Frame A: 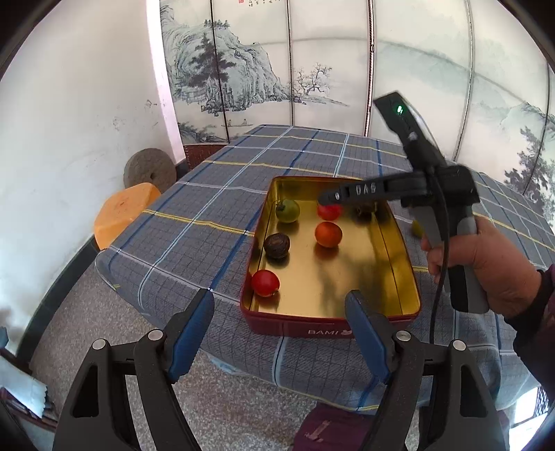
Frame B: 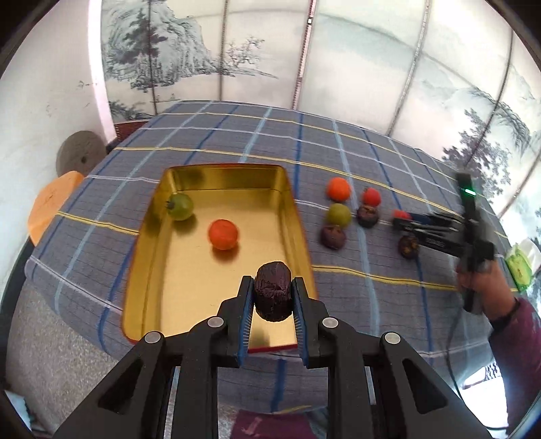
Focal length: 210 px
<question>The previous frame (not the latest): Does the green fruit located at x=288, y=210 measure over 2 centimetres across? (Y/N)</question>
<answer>Y</answer>
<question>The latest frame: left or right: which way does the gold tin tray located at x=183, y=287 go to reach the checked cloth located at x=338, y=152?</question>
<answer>right</answer>
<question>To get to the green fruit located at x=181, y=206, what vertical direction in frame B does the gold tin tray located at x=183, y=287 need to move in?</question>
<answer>up</answer>
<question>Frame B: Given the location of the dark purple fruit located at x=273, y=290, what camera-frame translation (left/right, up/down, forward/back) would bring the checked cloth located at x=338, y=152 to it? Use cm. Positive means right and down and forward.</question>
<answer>(-15.6, 20.8, -34.2)</answer>
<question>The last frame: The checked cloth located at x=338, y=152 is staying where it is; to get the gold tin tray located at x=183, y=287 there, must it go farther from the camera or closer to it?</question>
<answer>farther</answer>
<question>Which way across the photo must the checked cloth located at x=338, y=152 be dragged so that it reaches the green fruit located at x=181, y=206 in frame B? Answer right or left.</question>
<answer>left</answer>
